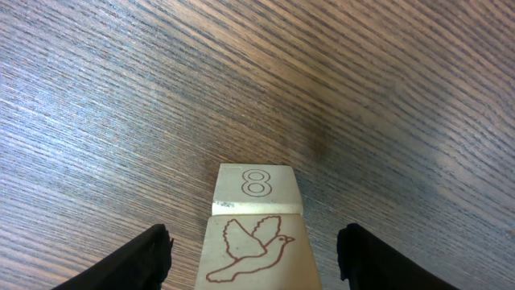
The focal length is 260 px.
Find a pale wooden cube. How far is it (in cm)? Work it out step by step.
Location: (256, 258)
Edge pixels: (202, 252), (311, 252)
Span in pixels = 311 − 202 = 109 px
Physical span ≈ 3.0 cm
Distance from the camera = focal length × physical span ÷ span in pixels = 260 × 3.0 ÷ 109 = 7.2 cm
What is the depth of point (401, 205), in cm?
12.5
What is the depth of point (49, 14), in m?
0.089
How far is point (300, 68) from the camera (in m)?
0.098
